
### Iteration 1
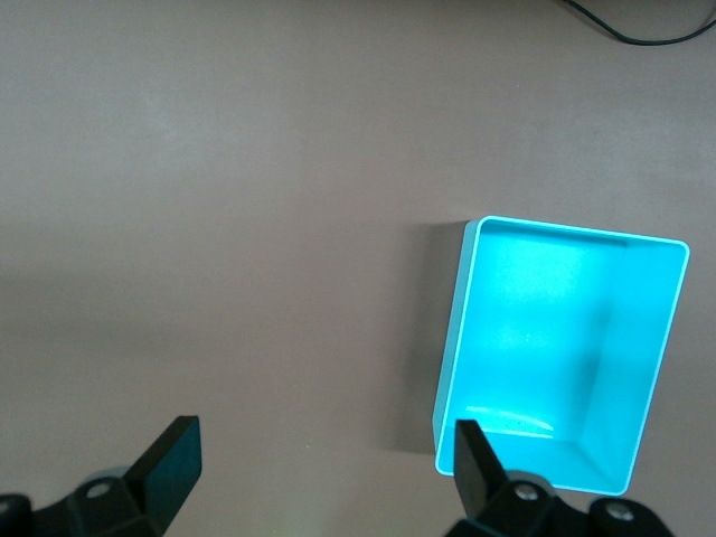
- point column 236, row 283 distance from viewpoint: 59.6 centimeters

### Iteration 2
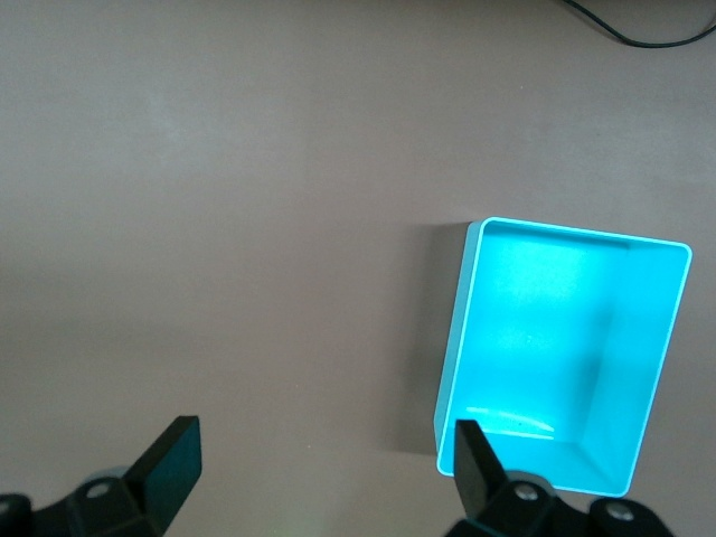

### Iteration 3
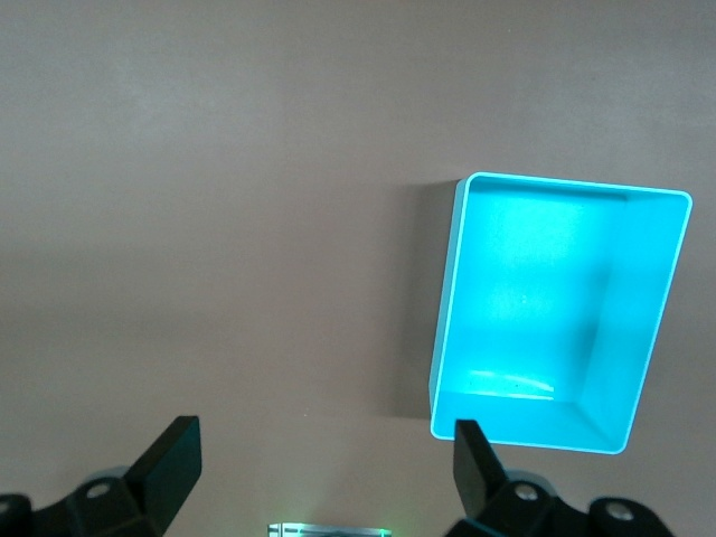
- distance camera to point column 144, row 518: 9.2 centimeters
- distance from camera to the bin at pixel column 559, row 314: 58.9 centimeters
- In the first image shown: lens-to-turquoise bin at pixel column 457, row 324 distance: 54.1 centimeters
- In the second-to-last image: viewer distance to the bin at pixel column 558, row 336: 60.2 centimeters
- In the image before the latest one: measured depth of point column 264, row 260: 59.0 centimeters
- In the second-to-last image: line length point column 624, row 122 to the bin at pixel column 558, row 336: 29.4 centimeters
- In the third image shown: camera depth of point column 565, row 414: 59.0 centimeters
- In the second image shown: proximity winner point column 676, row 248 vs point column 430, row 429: point column 676, row 248
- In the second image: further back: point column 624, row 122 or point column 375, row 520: point column 375, row 520
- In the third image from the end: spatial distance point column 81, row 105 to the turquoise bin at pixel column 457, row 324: 56.1 centimeters
